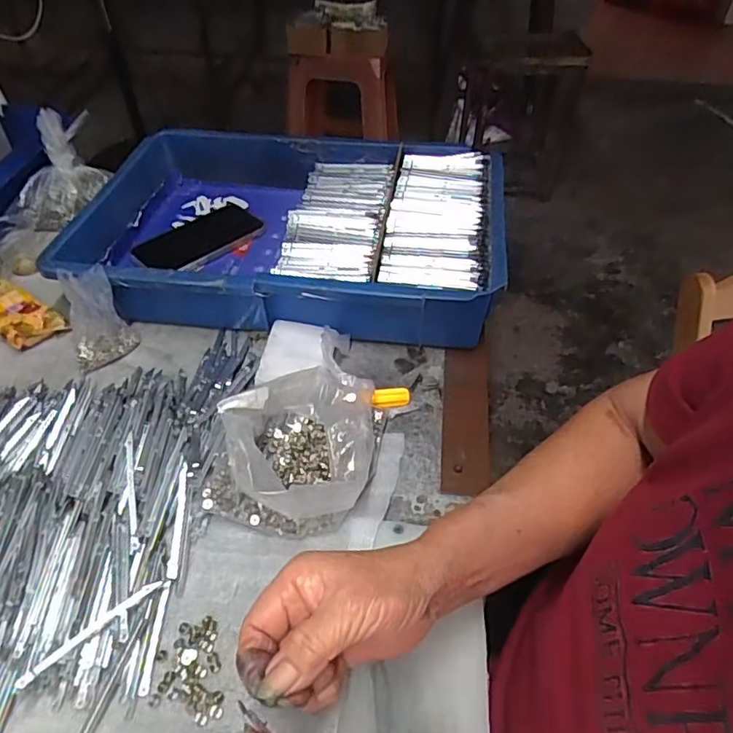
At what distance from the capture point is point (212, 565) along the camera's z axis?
0.387m

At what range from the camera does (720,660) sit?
20.3 centimetres

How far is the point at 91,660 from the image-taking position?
1.114 ft

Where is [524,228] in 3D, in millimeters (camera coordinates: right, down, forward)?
(498, -434, 1747)

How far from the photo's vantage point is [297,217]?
1.900 ft

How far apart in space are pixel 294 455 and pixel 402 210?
0.275 meters

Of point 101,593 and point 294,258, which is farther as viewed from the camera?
point 294,258

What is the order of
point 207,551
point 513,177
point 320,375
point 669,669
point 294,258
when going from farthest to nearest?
point 513,177 → point 294,258 → point 320,375 → point 207,551 → point 669,669

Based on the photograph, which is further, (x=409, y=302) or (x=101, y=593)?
(x=409, y=302)

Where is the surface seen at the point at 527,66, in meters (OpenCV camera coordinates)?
(0.394, -0.735, 1.363)

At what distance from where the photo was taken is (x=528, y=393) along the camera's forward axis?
1281 millimetres

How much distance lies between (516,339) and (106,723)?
1212 mm

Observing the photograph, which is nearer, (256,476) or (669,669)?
(669,669)

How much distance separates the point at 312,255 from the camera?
55.4 centimetres

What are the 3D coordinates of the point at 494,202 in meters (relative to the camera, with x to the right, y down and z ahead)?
(0.130, -0.167, 0.566)

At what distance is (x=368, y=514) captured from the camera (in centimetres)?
40.5

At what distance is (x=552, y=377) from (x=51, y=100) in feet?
6.164

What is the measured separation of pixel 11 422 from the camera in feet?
1.447

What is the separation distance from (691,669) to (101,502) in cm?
36.3

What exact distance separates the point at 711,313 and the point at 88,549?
2.497ft

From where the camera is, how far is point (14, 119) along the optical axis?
66.1 centimetres

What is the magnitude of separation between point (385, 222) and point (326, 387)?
7.72 inches

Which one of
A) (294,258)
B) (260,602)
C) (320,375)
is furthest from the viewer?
(294,258)
